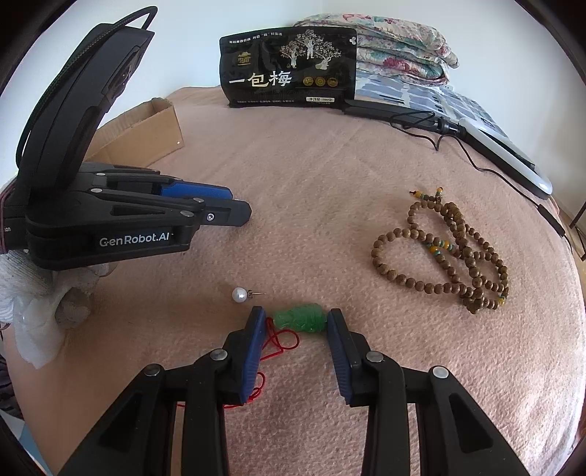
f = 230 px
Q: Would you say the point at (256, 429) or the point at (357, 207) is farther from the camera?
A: the point at (357, 207)
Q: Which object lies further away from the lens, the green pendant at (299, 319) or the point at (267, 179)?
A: the point at (267, 179)
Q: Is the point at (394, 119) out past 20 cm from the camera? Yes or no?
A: yes
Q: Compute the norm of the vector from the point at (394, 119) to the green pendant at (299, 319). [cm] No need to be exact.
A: 33 cm
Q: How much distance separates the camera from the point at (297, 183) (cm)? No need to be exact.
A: 19 cm
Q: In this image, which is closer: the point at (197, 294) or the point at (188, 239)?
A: the point at (188, 239)
